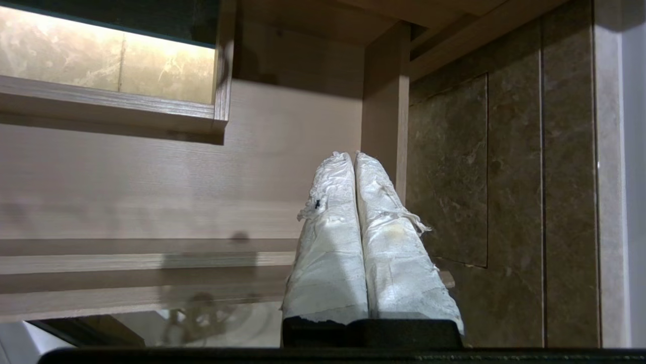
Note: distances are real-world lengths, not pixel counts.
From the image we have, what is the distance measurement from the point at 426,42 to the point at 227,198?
38.1cm

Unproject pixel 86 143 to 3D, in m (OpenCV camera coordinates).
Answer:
(-0.292, -0.048, 0.393)

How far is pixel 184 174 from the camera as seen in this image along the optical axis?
443 millimetres

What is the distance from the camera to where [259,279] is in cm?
37.0

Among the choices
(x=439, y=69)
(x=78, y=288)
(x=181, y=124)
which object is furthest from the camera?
(x=439, y=69)

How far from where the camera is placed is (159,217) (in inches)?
16.91

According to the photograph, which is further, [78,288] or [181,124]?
[181,124]

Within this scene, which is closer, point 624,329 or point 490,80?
point 624,329

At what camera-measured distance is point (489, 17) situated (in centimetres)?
40.1

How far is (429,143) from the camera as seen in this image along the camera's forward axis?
23.26 inches

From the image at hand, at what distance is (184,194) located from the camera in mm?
443

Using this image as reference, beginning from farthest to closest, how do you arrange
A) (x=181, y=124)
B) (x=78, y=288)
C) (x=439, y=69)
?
(x=439, y=69), (x=181, y=124), (x=78, y=288)

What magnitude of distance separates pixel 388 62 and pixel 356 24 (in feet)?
0.259

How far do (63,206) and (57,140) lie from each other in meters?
0.078

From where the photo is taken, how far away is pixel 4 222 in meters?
0.362

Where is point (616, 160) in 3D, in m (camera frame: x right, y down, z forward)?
(0.320, -0.025, 0.347)

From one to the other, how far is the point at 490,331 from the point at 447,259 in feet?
0.401

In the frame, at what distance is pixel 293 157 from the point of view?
1.699 feet

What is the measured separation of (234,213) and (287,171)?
103 mm

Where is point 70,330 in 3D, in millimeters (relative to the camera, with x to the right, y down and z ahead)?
(-355, 208, 449)

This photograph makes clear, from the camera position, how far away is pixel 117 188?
0.408 meters

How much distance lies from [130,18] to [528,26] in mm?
552

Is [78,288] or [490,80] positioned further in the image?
[490,80]
